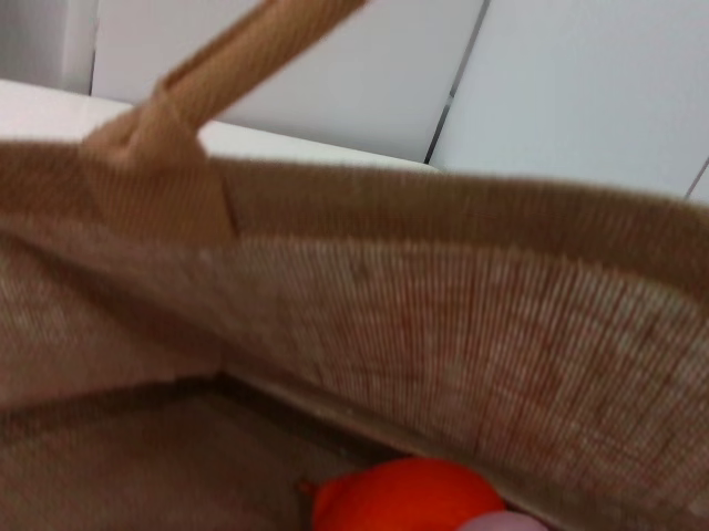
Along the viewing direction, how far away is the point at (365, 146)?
The point at (365, 146) sits about 794 mm away.
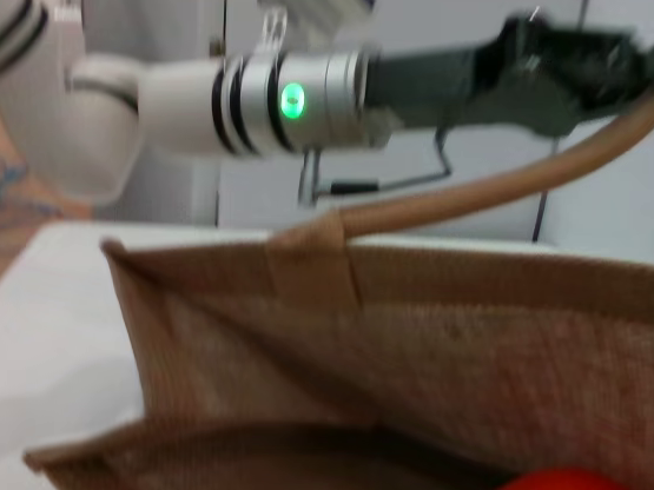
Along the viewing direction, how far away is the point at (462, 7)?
The point at (462, 7) sits about 776 mm away.
